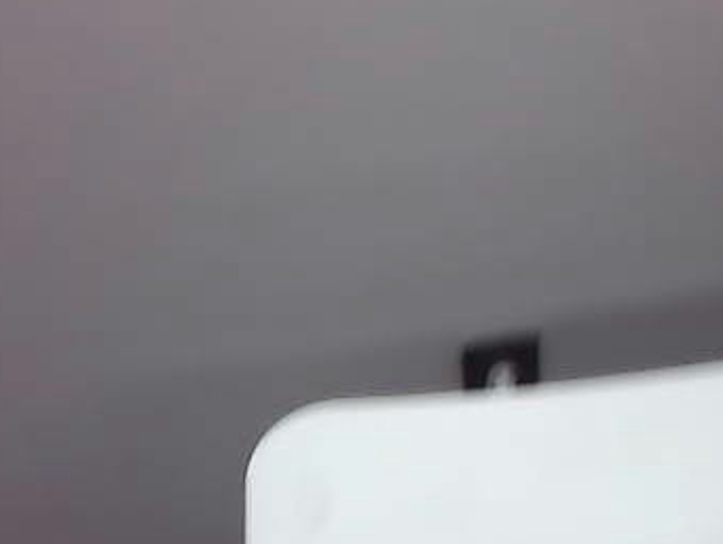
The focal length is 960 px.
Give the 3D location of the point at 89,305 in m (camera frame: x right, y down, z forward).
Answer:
(-0.256, 0.034, 0.945)

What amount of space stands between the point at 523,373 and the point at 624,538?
1.808 feet

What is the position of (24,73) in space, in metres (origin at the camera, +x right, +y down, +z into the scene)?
(-0.257, -0.151, 0.789)

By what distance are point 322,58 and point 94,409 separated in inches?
18.55

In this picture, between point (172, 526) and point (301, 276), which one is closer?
point (301, 276)

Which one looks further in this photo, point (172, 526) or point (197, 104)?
point (172, 526)

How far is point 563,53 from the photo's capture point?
31.54 inches

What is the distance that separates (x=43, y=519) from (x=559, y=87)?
77.3 cm

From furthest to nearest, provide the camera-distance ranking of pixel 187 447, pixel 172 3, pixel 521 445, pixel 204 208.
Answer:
pixel 187 447 > pixel 204 208 > pixel 172 3 > pixel 521 445

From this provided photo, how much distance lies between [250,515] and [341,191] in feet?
1.306

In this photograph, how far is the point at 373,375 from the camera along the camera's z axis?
1032mm

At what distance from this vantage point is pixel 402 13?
0.771 m

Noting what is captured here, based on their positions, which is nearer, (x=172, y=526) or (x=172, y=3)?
(x=172, y=3)

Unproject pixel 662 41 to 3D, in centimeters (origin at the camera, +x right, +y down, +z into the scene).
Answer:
(25.1, -19.2, 79.9)

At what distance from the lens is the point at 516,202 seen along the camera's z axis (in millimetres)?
897

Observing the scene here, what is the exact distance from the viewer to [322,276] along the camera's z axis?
3.082 feet

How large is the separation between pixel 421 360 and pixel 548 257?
18.3 cm

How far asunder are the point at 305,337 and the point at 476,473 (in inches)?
18.45

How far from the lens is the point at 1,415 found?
103.2cm

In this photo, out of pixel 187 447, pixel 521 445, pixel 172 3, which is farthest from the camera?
pixel 187 447

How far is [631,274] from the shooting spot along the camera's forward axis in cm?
96.4

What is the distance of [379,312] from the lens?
0.973 m

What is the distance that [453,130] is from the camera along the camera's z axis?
2.765ft
